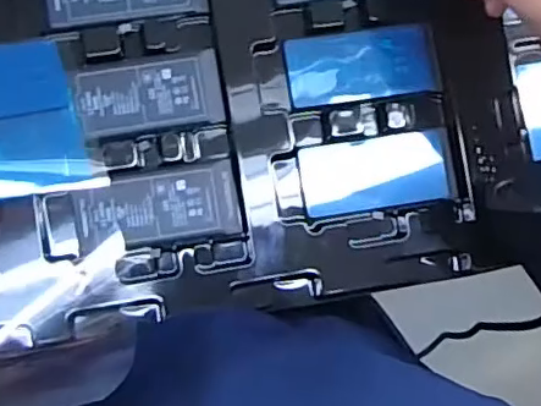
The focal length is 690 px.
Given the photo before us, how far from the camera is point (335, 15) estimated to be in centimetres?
34.8

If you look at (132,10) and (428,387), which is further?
(132,10)

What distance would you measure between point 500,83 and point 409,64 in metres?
0.05

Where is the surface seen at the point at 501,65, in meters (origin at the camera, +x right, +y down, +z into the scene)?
(0.118, -0.070, 0.356)

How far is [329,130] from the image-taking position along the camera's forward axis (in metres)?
0.35

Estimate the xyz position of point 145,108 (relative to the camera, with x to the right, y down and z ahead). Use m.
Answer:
(-0.060, -0.046, 0.331)

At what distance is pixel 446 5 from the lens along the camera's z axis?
0.36 m

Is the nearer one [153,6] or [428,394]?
[428,394]

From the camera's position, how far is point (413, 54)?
13.87 inches

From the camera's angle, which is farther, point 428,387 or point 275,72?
point 275,72

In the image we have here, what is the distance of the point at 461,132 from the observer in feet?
1.16

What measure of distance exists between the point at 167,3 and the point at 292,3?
2.44 inches

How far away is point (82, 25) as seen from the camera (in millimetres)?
332

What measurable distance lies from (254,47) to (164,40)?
4.4 centimetres

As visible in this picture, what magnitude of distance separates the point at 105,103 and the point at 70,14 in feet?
0.16

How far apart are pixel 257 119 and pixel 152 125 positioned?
5.1cm

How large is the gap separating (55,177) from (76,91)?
0.154 feet

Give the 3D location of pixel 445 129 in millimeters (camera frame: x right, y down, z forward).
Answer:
(90, -38, 357)

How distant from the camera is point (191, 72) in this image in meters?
0.34

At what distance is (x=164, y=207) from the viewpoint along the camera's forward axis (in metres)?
0.33

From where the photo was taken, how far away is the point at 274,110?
340 mm
